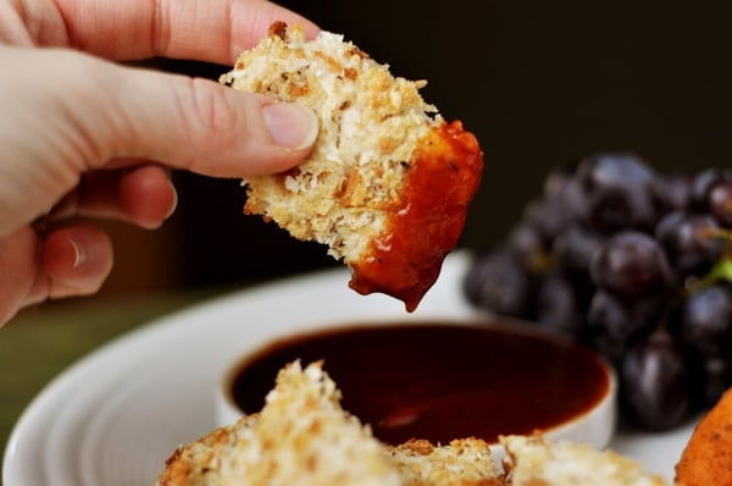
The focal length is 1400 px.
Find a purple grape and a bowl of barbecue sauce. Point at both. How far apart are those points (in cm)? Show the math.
Purple grape: pixel (654, 384), depth ≈ 31.3 cm
Bowl of barbecue sauce: pixel (442, 381), depth ≈ 31.5 cm
Difference in the image plane ≈ 4.7 cm
Depth difference = 31.5 - 31.3 = 0.2 cm
Straight-line distance = √(difference in the image plane² + depth difference²) = √(4.7² + 0.2²) = 4.7 cm
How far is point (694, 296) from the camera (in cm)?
31.6
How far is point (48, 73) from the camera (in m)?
0.227
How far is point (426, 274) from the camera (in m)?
0.249
